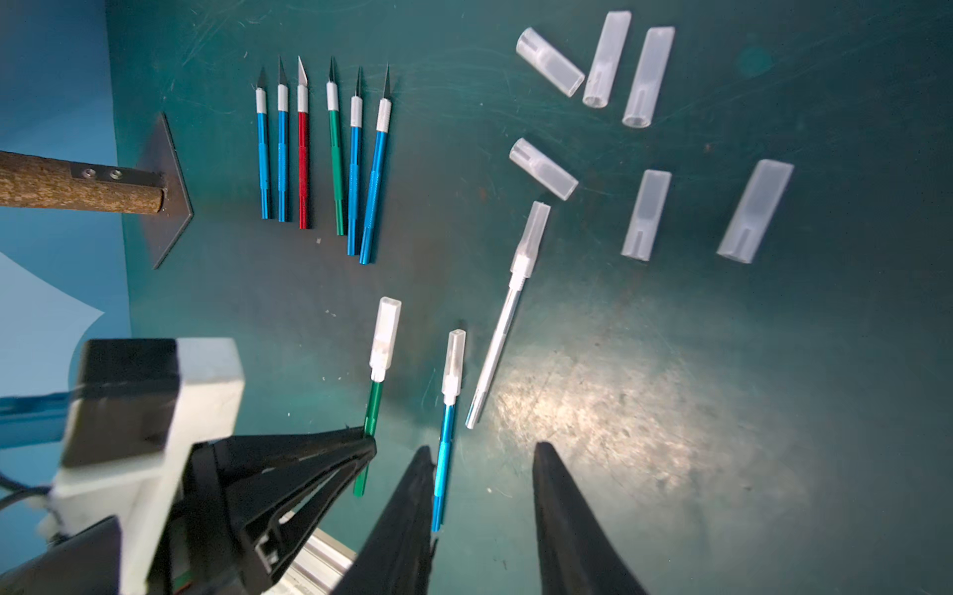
Give me the side offset to the whitish protective cap at pixel (388,311), measured from the fingertips.
A. right: 6 centimeters B. left: 6 centimeters
B
What's the distance to the whitish protective cap at pixel (388,311) from the camera position?
A. 11 centimeters B. 23 centimeters C. 50 centimeters
B
